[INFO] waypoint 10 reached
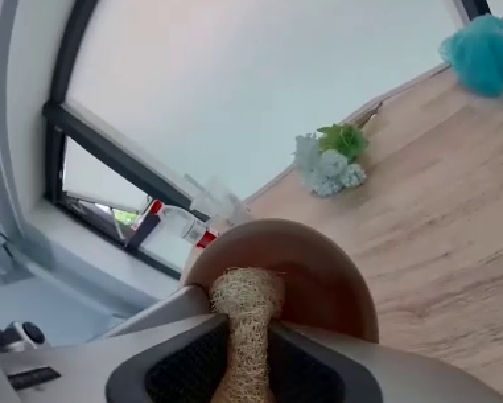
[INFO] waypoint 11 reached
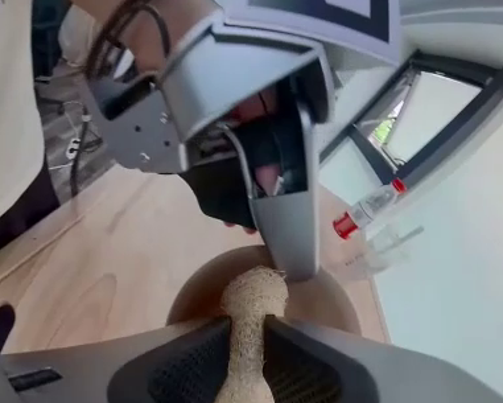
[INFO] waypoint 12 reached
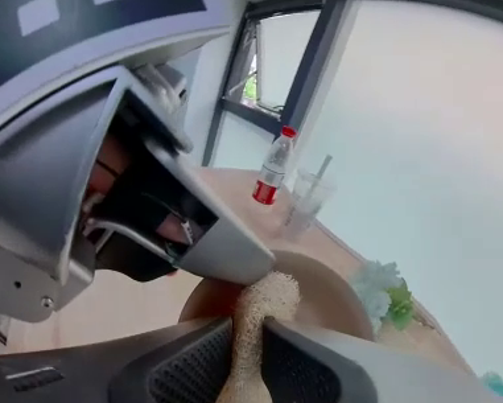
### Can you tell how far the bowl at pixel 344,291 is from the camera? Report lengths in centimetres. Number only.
11.5

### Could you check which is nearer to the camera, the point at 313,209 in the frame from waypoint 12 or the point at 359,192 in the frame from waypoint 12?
point at 313,209 in the frame from waypoint 12

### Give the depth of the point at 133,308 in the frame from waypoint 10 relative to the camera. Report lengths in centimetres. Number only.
164.7

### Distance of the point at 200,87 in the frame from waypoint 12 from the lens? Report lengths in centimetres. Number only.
143.8

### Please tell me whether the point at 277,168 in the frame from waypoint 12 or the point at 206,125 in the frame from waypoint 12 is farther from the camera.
point at 206,125 in the frame from waypoint 12

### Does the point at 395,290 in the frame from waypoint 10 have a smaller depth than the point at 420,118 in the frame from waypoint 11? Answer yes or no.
yes

